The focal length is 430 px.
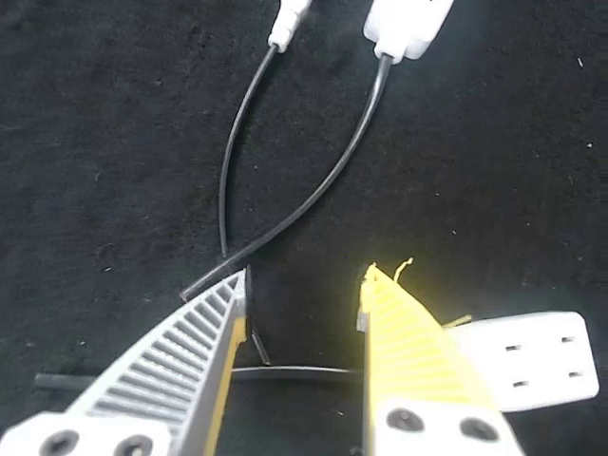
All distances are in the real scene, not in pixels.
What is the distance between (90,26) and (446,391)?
192mm

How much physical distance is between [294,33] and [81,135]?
0.328 ft

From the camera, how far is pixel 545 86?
0.203 metres

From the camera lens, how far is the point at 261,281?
16.6 cm

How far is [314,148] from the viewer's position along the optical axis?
7.17 inches

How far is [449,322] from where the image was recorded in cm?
17.0

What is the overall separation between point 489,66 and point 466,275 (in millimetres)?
100

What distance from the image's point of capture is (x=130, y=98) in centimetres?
17.8

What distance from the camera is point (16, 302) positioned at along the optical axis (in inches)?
6.07

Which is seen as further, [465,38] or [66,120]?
[465,38]

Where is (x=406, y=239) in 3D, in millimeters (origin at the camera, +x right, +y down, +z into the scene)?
(46, 8, 176)

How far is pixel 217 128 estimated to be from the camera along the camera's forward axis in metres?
0.179

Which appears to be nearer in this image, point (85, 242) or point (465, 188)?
point (85, 242)

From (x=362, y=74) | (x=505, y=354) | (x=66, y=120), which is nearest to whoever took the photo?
(x=505, y=354)

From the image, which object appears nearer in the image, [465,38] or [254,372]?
[254,372]

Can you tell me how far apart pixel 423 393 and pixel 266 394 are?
0.288 ft

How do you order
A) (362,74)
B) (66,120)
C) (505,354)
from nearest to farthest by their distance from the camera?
(505,354), (66,120), (362,74)

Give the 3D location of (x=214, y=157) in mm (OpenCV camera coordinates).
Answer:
(-32, -26, 176)

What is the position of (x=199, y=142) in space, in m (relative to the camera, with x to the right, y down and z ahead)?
(-0.038, -0.032, 0.177)

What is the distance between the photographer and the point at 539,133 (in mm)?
196

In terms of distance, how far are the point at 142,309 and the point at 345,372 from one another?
78 mm

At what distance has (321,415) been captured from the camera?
156mm

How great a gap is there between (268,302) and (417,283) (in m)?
0.060
